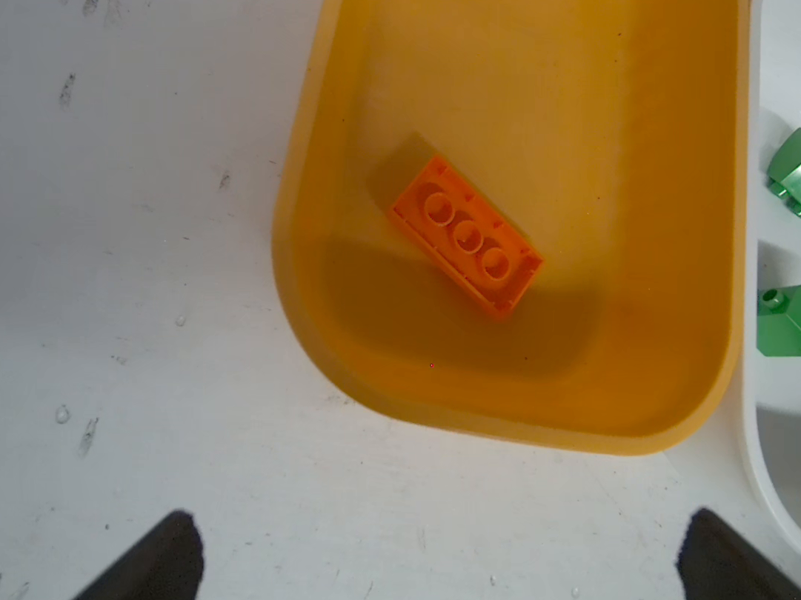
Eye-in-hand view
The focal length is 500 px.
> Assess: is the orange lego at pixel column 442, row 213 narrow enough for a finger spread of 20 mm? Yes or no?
No
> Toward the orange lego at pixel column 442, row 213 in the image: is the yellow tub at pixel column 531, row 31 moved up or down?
down
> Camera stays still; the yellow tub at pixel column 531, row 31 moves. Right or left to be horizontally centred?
left
